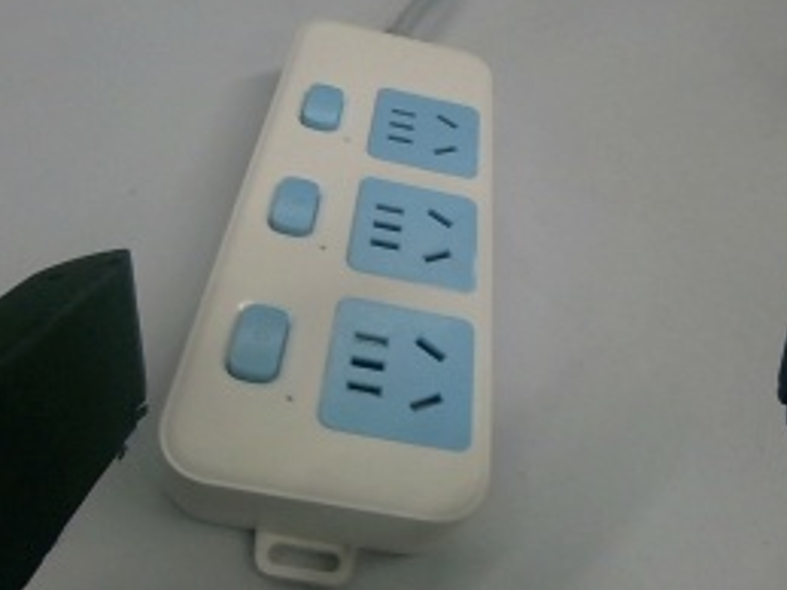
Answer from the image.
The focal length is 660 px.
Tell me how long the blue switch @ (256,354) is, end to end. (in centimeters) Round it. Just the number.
2

